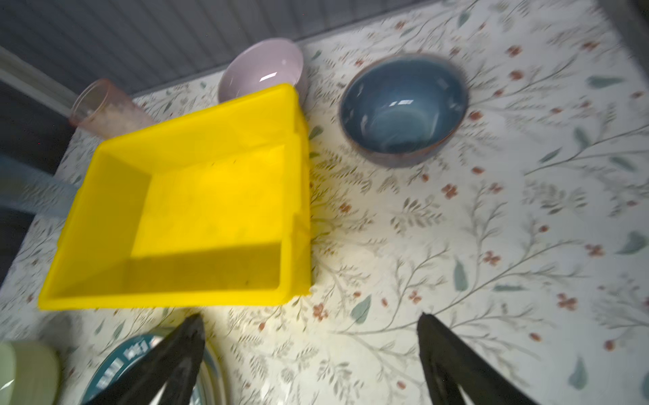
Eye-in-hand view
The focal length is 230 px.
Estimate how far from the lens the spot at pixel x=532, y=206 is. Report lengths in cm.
The z-distance from the camera to the spot at pixel x=532, y=206 is 24.2 cm.
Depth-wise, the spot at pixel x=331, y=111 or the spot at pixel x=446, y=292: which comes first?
From the camera's viewpoint, the closer of the spot at pixel x=331, y=111 and the spot at pixel x=446, y=292 is the spot at pixel x=446, y=292.
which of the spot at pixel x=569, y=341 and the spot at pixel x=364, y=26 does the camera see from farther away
In terms of distance to the camera, between the spot at pixel x=569, y=341 and the spot at pixel x=364, y=26 the larger belongs to the spot at pixel x=364, y=26.
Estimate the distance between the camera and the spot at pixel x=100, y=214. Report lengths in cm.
The spot at pixel x=100, y=214 appears at a camera distance of 37.4 cm.
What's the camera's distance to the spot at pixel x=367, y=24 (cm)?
From the viewpoint of this photo, the spot at pixel x=367, y=24 is 41.9 cm away.
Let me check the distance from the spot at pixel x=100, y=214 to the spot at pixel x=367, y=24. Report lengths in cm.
The distance separating the spot at pixel x=100, y=214 and the spot at pixel x=367, y=24 is roughly 55.6 cm.
